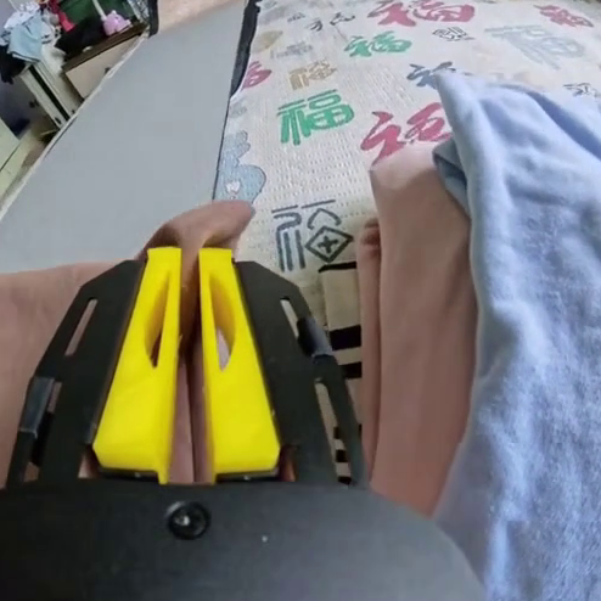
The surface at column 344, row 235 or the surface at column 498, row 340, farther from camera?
The farther one is the surface at column 344, row 235.
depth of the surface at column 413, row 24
52.1 cm, roughly.
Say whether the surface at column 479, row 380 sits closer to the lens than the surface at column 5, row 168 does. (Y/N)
Y
